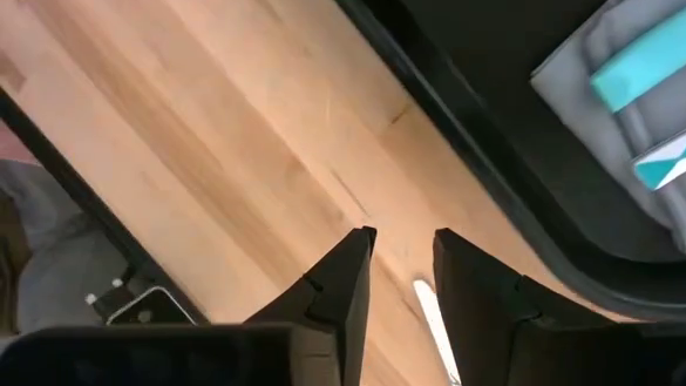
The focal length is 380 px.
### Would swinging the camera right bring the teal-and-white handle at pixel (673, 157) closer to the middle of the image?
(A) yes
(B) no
A

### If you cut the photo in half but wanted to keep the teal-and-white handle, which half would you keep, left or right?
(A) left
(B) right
B

